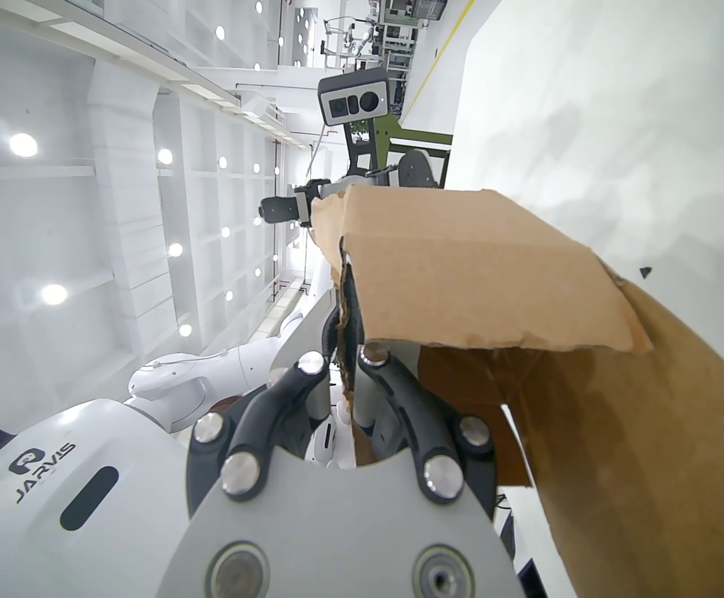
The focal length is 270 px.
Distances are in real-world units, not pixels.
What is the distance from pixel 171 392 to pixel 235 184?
5856 millimetres

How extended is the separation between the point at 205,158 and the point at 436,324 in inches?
225.18

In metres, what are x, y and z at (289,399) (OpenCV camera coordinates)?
(-0.020, 0.032, 0.074)

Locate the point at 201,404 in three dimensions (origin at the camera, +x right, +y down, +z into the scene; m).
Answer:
(-0.305, 0.226, 0.494)

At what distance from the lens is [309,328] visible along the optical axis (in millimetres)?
100

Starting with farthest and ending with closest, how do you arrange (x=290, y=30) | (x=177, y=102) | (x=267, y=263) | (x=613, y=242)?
1. (x=267, y=263)
2. (x=290, y=30)
3. (x=177, y=102)
4. (x=613, y=242)

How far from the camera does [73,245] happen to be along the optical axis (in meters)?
3.203

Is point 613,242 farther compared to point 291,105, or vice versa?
point 291,105

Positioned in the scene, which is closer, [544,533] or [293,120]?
[544,533]

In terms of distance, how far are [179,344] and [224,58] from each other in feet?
16.314

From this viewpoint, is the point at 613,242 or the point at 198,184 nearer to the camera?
the point at 613,242

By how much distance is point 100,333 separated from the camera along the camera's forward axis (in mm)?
3616

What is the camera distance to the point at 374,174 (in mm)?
251

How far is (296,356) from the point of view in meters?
0.089

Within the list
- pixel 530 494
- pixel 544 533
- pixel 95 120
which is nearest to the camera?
pixel 544 533

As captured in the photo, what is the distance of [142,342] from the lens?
13.041 ft

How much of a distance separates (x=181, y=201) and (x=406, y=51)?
13.061ft

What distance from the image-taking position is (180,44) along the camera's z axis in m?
3.463

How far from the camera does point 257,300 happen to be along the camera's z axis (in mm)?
6489

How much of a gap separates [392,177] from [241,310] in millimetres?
6513

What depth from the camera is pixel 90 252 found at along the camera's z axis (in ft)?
11.211

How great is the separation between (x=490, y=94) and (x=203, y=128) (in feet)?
18.101

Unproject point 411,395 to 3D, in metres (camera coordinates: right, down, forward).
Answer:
(0.014, 0.031, 0.074)
